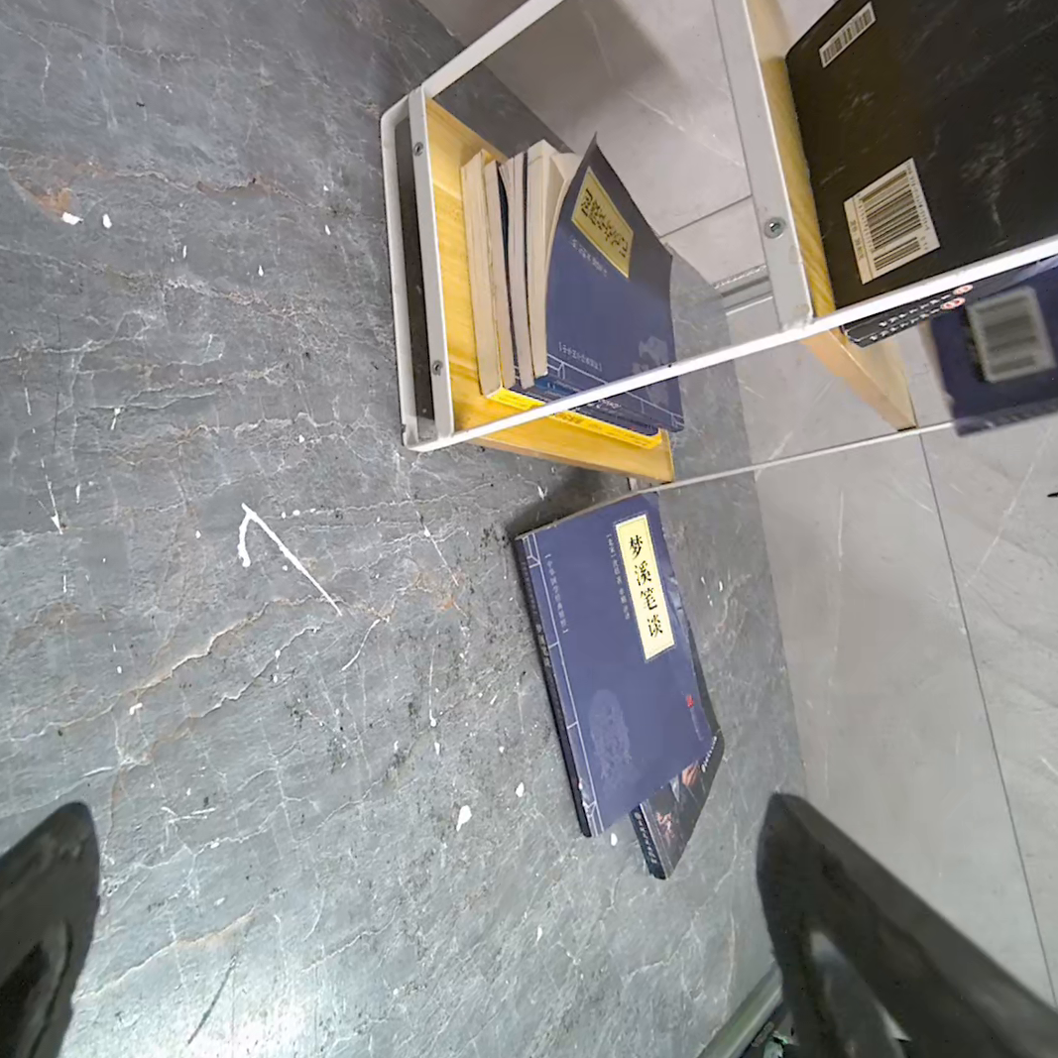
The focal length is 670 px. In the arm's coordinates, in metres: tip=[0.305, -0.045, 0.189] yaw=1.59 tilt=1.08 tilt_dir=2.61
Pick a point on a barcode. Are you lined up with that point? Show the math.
Barcode: pixel (892, 229)
Where the gripper would land if lowered straight down: (22, 800)
Gap right in the image ≈ 0.216 m
Gap up in the image ≈ 0.198 m
Image right, in the arm's axes = (cos(yaw), sin(yaw)) = (cos(1.59), sin(1.59)) = (-0.019, 1.000)
Image up, in the arm's axes = (-sin(yaw), cos(yaw)) = (-1.000, -0.019)
Move = gap right × image right + gap up × image up = 0.216 × (-0.019, 1.000) + 0.198 × (-1.000, -0.019) = (-0.202, 0.212) m
Goal = tip + move = (0.305, -0.045) + (-0.202, 0.212) = (0.103, 0.167) m
Distance to move = √((-0.202)² + 0.212²) = 0.293 m
Lined up (within 0.02 m)? 0.293 ≥ 0.02, so no
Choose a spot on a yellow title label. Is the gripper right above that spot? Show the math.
Yellow title label: pixel (635, 530)
Where the gripper would land if lowered straight down: (22, 800)
Gap right in the image ≈ 0.361 m
Gap up in the image ≈ 0.152 m
Image right, in the arm's axes = (cos(yaw), sin(yaw)) = (cos(1.59), sin(1.59)) = (-0.019, 1.000)
Image up, in the arm's axes = (-sin(yaw), cos(yaw)) = (-1.000, -0.019)
Move = gap right × image right + gap up × image up = 0.361 × (-0.019, 1.000) + 0.152 × (-1.000, -0.019) = (-0.159, 0.358) m
Goal = tip + move = (0.305, -0.045) + (-0.159, 0.358) = (0.146, 0.313) m
Distance to move = √((-0.159)² + 0.358²) = 0.392 m
Lined up (within 0.02 m)? 0.392 ≥ 0.02, so no
